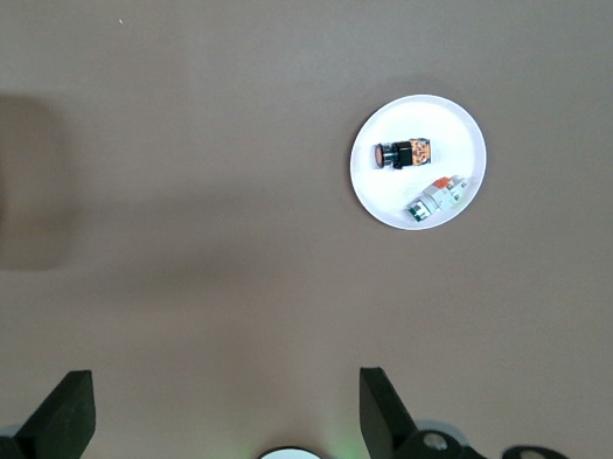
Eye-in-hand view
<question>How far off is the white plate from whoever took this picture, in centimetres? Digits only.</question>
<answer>61.2</answer>
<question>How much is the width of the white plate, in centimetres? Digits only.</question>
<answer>18.4</answer>
